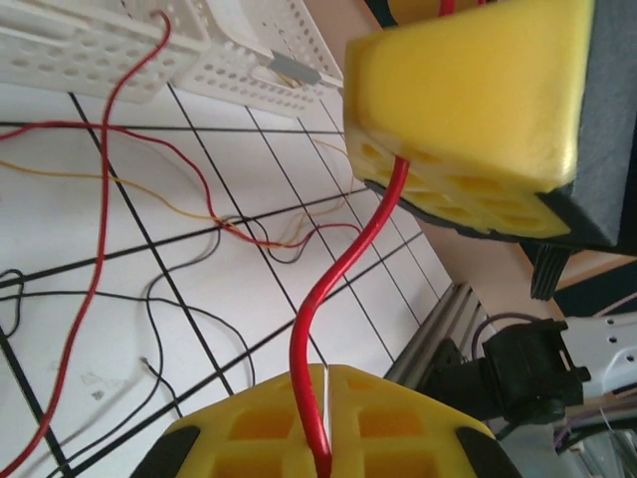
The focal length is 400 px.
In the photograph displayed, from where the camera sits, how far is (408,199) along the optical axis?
0.349ft

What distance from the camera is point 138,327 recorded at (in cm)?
24.2

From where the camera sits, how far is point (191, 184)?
332 mm

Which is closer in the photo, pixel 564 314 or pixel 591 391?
pixel 591 391

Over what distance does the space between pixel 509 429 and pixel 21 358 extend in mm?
414

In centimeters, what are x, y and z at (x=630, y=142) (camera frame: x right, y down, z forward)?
(6.6, -2.1, 8.2)

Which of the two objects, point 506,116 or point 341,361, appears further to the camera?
point 341,361

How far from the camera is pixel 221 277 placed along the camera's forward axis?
1.011 feet

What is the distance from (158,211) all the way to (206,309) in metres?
0.081

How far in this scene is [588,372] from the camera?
1.117ft

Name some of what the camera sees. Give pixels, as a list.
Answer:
- red cable (321, 290)

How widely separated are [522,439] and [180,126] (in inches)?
24.87

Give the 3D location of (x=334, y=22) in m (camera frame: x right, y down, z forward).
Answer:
(0.035, -0.412, 0.737)

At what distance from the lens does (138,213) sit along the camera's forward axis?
281mm

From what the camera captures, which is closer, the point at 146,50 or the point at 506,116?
the point at 506,116

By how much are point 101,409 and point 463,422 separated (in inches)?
8.11

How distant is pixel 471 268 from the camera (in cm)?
71.6

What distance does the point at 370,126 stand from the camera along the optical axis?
2.65 inches
